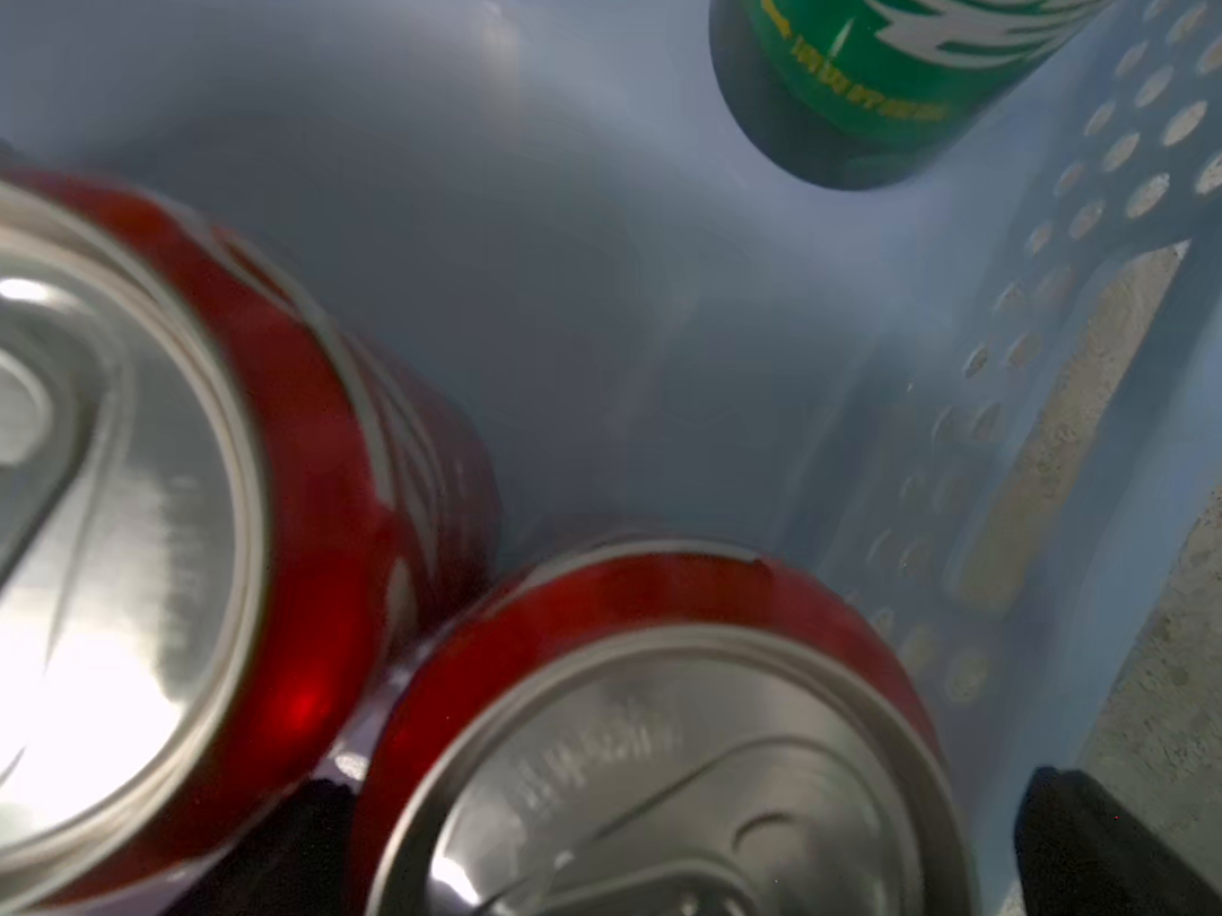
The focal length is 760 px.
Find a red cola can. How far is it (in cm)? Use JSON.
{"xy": [658, 879], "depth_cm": 7.6}
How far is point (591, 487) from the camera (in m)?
0.18
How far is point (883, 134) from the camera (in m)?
0.16
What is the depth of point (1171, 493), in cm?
11.6
